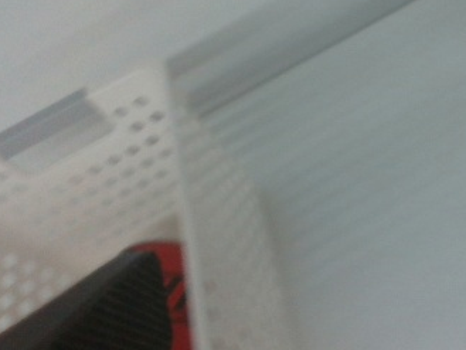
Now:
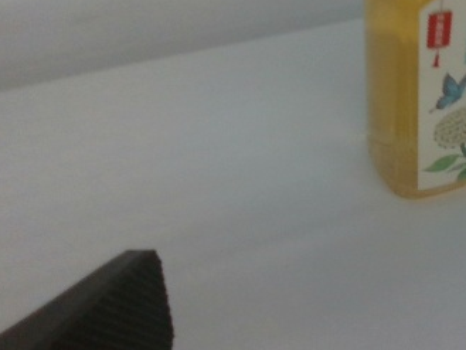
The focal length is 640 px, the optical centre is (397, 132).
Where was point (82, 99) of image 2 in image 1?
[365, 50]
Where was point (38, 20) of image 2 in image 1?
out of view
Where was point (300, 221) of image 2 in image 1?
out of view
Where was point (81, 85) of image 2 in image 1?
[359, 37]
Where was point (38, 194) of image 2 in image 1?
[368, 131]
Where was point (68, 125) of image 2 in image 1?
[364, 73]
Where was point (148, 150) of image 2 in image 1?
[428, 84]
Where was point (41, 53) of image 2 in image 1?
[317, 13]
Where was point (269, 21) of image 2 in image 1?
out of view
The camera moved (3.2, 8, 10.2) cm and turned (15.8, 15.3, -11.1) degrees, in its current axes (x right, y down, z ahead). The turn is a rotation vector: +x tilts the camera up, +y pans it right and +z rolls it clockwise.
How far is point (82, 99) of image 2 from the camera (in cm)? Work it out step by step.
Match in image 1: (365, 50)
Lens distortion: small
Corrected for the turn = (365, 50) rotated by (-15.8, -15.3, 11.1) degrees = (187, 206)
Shift in y = 206 - 99 = 107 px
Pixels from centre = 206 - 132 = 74 px
Depth = (focal length · move down - pixels from centre · move ahead) / shift = (640 · 8 - 74 · 10.2) / 107 = (5120 - 754.8) / 107 = 4365.2 / 107 = 40.8 cm
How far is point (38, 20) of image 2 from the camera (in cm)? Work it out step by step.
Match in image 1: out of view, so can't triangulate
Depth ≈ 44.8 cm
